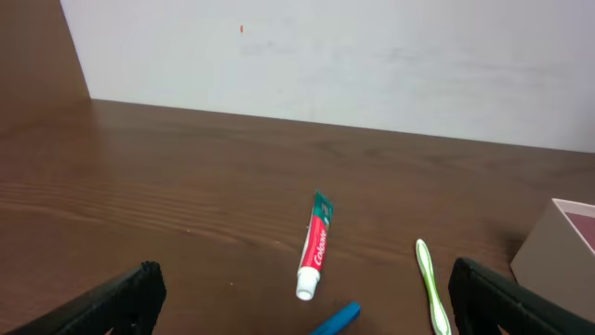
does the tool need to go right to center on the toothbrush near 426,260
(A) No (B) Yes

B

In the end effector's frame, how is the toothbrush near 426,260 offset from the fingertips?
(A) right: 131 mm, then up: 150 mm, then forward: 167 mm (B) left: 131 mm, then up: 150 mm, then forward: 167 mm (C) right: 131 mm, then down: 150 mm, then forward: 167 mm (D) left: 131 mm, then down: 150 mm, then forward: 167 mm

C

